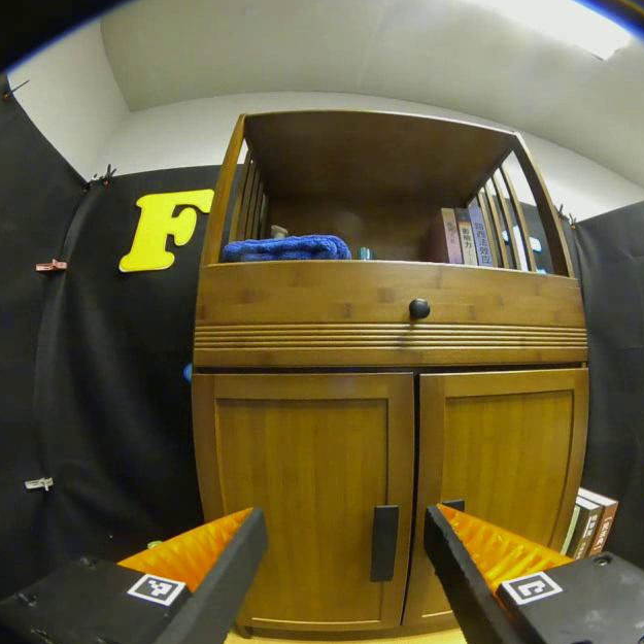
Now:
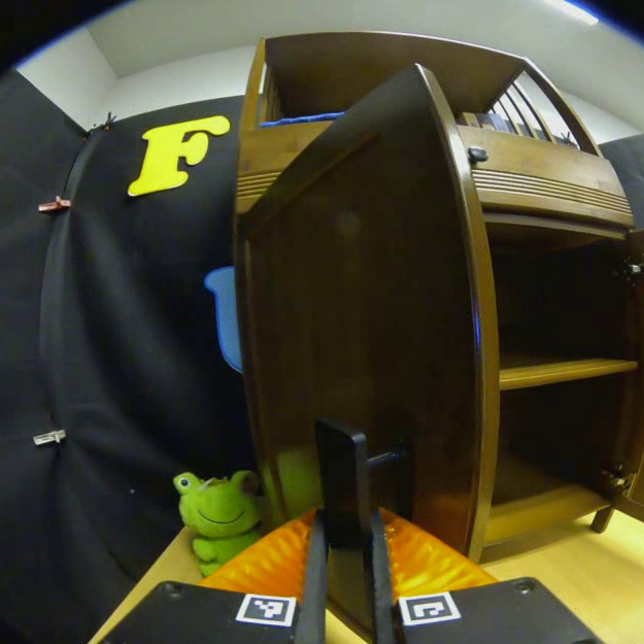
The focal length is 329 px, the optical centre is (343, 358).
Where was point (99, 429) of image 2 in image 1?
[84, 483]
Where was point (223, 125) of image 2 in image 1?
[213, 201]
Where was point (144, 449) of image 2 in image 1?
[122, 504]
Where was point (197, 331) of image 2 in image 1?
[174, 411]
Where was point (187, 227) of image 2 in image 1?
[169, 310]
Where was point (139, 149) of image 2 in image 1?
[133, 218]
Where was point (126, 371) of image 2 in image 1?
[109, 437]
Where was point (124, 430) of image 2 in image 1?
[105, 486]
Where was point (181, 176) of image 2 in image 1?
[168, 258]
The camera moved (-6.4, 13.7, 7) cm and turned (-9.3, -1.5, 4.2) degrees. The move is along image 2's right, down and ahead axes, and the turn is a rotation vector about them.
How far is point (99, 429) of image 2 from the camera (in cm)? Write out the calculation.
Match in image 1: (84, 483)
Lens distortion: too large to triangulate
Depth by eye ≈ 69.4 cm
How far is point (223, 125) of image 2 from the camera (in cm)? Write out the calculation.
Match in image 1: (213, 201)
Lens distortion: too large to triangulate
Depth by eye ≈ 68.3 cm
